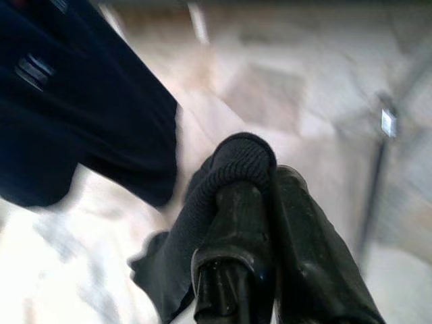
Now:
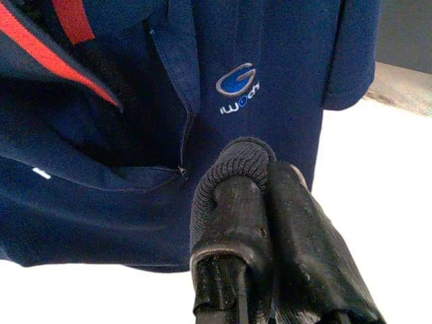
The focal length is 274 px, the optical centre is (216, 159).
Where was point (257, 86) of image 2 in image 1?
out of view
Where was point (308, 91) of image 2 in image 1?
out of view
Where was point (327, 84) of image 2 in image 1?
out of view
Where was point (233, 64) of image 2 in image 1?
out of view
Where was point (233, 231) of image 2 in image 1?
on the gripper
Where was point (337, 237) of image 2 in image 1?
on the gripper
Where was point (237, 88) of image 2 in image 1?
out of view
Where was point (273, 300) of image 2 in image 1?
on the gripper
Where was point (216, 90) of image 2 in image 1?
out of view
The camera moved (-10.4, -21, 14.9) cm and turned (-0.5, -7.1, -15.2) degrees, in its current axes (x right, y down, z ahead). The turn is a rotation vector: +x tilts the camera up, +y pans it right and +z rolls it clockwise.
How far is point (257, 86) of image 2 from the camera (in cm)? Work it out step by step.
Match in image 1: out of view, so can't triangulate
Depth ≈ 26.1 cm
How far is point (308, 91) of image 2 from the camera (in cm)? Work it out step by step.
Match in image 1: out of view, so can't triangulate
Depth ≈ 30.0 cm
